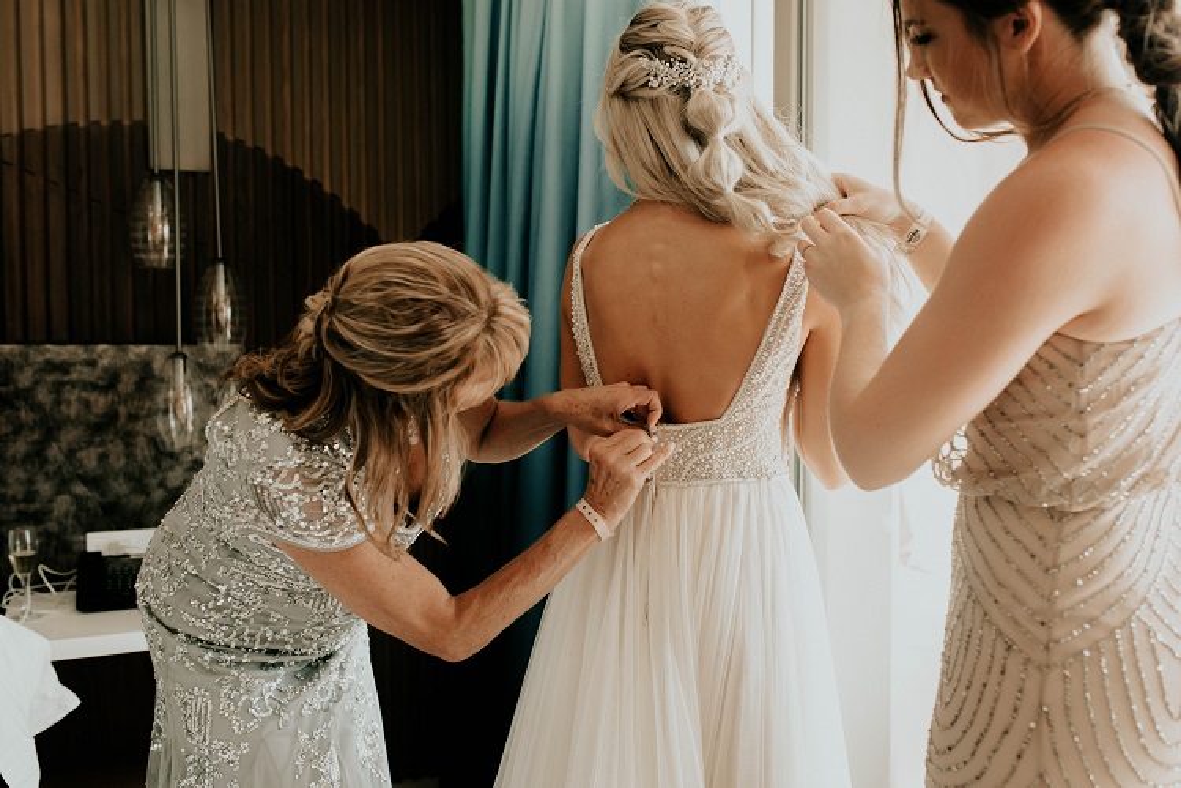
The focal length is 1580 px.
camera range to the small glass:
3.39 metres
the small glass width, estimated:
0.05 metres
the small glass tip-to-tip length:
0.20 metres
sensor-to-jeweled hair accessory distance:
2.22 metres
